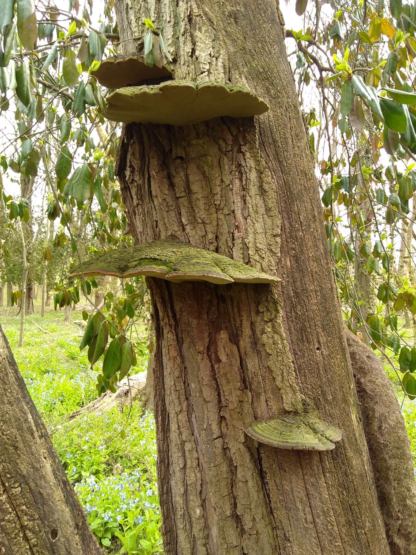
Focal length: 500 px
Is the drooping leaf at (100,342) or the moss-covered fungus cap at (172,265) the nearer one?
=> the moss-covered fungus cap
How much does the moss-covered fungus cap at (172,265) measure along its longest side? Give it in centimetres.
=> 32.0 cm
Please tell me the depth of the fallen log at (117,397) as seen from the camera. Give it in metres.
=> 3.239 m
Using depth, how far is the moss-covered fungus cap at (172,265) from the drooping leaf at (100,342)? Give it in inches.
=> 17.2 in
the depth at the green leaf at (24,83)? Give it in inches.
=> 36.0 in
